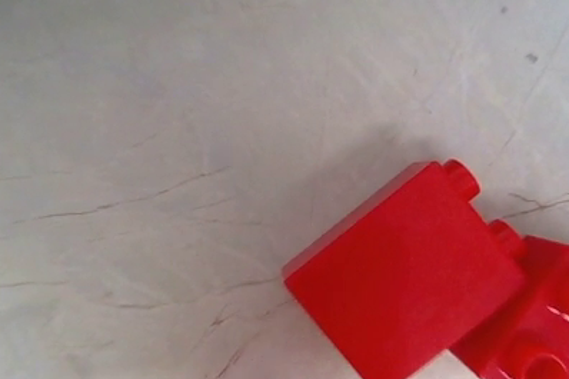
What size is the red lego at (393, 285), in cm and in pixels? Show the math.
Real size ≈ 3.8 cm
Edge pixels: (329, 337), (480, 216)
Size in pixels = √((480 − 329)² + (337 − 216)²) = 193 px
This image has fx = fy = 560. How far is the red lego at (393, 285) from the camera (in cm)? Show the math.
Depth = focal length × real size / size in pixels = 560 × 3.8 / 193 = 11.0 cm
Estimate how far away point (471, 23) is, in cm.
12.0
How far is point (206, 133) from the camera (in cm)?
12.3
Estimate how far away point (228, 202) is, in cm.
12.4
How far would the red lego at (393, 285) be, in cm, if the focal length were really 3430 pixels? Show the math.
Depth = focal length × real size / size in pixels = 3430 × 3.8 / 193 = 67.5 cm
